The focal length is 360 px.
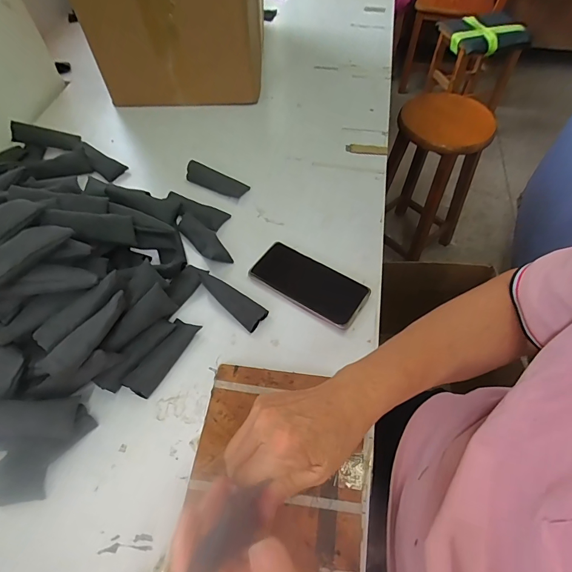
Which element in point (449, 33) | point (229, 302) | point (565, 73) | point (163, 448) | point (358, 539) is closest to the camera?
point (358, 539)

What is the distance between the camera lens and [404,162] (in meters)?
1.34

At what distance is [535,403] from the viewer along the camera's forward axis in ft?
0.83

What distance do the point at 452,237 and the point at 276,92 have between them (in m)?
1.08

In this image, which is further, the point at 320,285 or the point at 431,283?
the point at 431,283

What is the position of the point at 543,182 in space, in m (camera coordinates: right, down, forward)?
(1.067, -0.423, 1.516)

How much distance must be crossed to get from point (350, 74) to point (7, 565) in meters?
1.00

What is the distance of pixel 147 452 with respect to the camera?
0.40 m

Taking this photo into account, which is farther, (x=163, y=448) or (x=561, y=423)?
(x=163, y=448)

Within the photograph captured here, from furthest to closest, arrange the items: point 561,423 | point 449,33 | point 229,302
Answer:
point 449,33
point 229,302
point 561,423

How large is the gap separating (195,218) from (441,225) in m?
1.24

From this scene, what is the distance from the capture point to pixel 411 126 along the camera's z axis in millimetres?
1063

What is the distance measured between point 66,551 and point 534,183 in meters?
1.89

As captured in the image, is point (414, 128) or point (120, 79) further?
point (414, 128)

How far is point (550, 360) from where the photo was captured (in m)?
0.25

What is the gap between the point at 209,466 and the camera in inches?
14.68

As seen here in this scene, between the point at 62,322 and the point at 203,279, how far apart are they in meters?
0.17

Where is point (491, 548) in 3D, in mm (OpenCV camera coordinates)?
(149, 191, 246)

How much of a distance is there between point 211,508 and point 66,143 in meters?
0.73

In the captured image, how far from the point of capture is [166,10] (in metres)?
0.65

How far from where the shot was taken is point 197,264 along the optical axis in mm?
565

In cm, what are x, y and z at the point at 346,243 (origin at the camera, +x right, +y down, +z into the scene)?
(9.2, -6.1, 55.4)

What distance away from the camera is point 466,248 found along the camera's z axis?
158.1 cm
